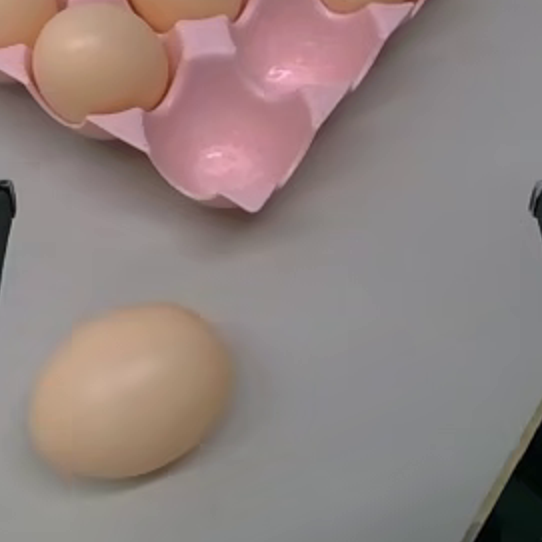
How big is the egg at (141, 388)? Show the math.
Actual span ≈ 4.8 cm
Endpoints: (29, 426), (230, 359)
Span in pixels = √((230 − 29)² + (426 − 359)²) = 212 px
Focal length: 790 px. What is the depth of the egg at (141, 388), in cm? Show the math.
Depth = focal length × actual span ÷ span in pixels = 790 × 4.8 ÷ 212 = 17.9 cm
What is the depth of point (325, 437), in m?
0.195
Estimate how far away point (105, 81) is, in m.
0.225
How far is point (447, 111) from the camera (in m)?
0.278
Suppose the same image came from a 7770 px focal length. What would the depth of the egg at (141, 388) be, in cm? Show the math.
Depth = focal length × actual span ÷ span in pixels = 7770 × 4.8 ÷ 212 = 175.9 cm
